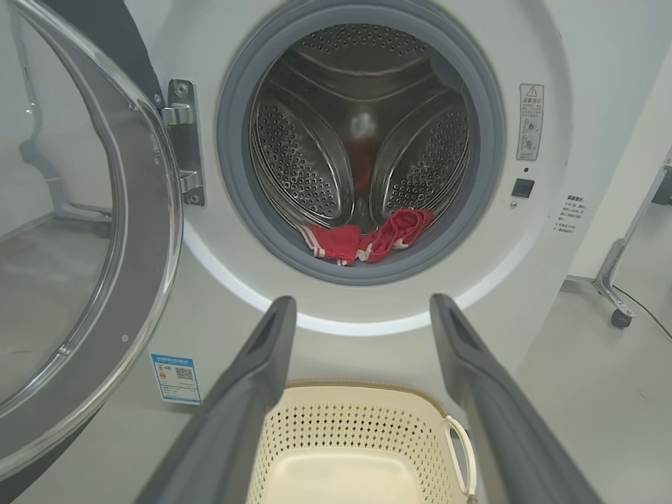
### Would pixel <652, 46> be more than 69 cm from the camera in this shot? Write 1 for yes and 0 for no.
0

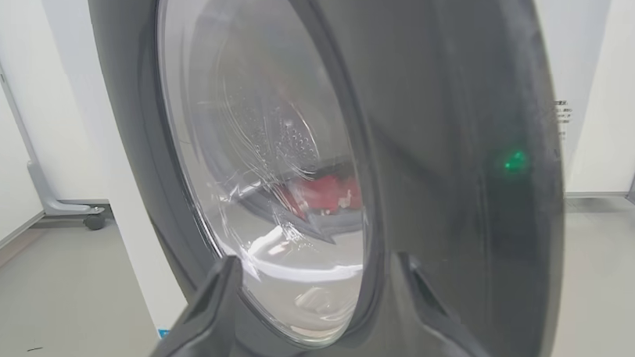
### Would pixel <24, 102> be more than 48 cm from the camera in this shot? Write 1 for yes and 0 for no.
1

